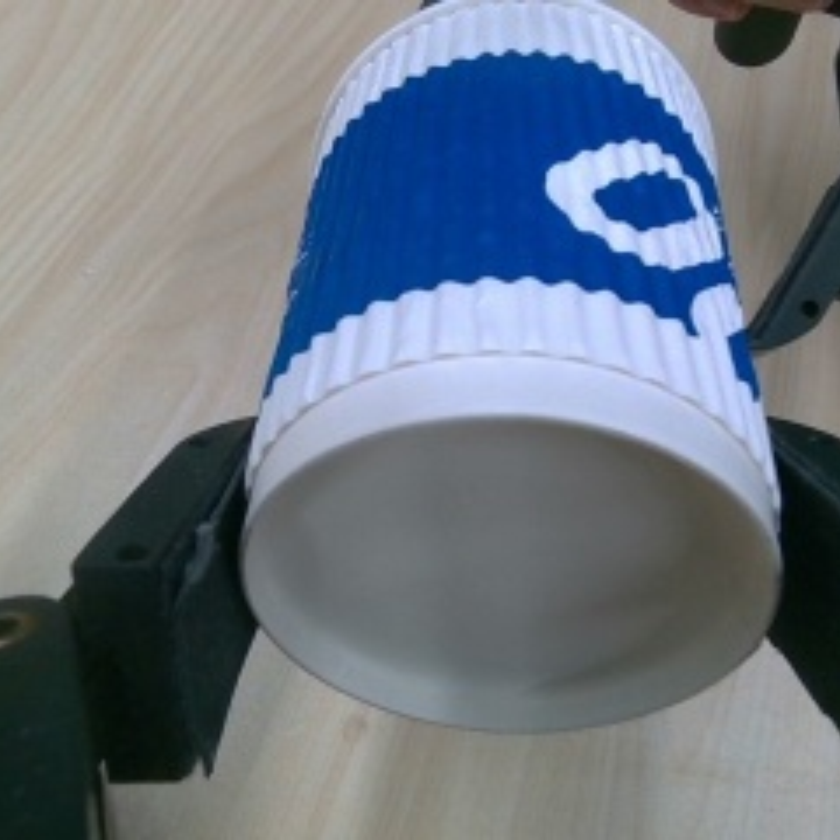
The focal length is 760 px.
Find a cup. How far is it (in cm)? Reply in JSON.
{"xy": [516, 554], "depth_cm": 7.7}
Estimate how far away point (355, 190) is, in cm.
8.7
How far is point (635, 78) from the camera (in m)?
0.094
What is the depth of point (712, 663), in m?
0.084
